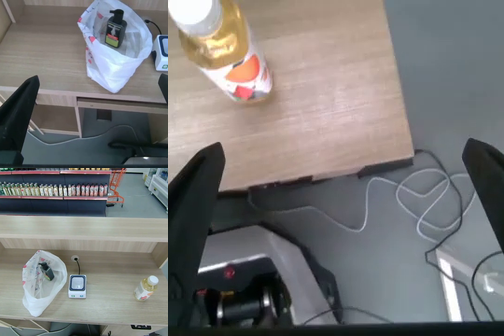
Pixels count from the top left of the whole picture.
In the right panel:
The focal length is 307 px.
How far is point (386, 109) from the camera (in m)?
0.407
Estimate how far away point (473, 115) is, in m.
1.158
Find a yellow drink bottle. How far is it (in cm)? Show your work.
Position in the image: (222, 47)
Opposite edges: (192, 61), (250, 33)
Apparent size = √((250 − 192)² + (61 − 33)²) = 64 px
Actual size ≈ 6.0 cm
Distance from the camera = focal length × actual size / apparent size = 307 × 6.0 / 64 = 28.8 cm
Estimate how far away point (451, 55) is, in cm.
119.7
